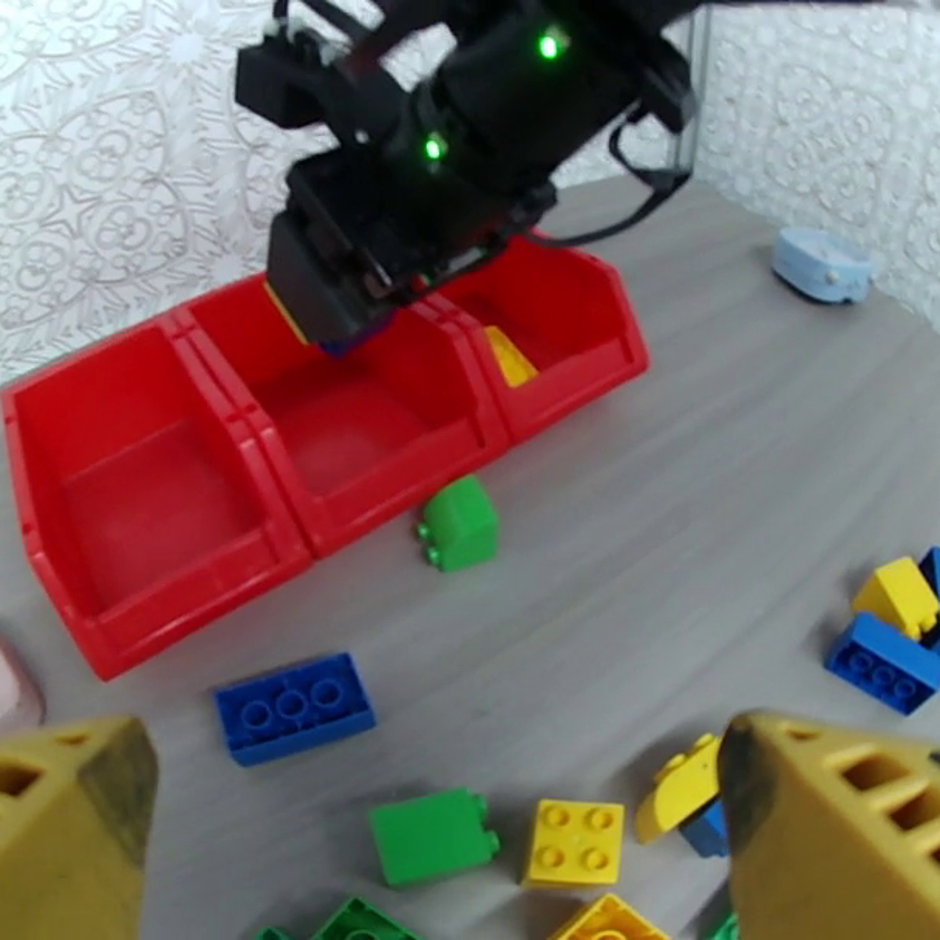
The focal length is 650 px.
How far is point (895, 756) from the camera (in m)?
0.063
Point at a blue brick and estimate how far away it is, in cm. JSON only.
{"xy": [305, 707], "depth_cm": 25.4}
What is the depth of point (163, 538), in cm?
34.1
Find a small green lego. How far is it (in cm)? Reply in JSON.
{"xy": [459, 531], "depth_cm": 31.2}
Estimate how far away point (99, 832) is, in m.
0.071
